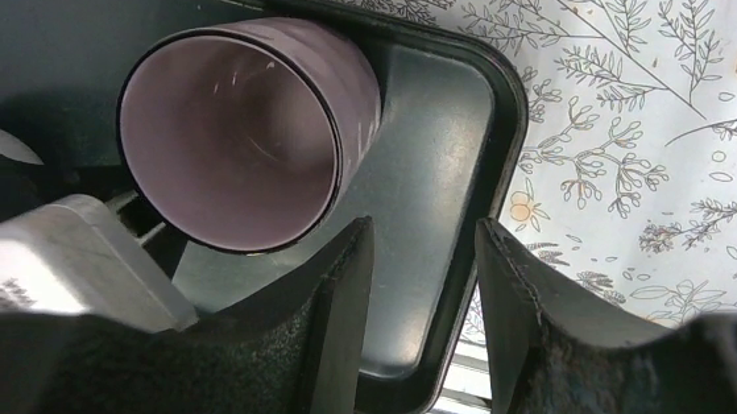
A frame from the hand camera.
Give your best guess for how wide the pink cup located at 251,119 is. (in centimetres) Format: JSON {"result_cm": 10.8}
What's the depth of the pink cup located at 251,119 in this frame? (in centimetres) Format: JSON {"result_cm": 26.1}
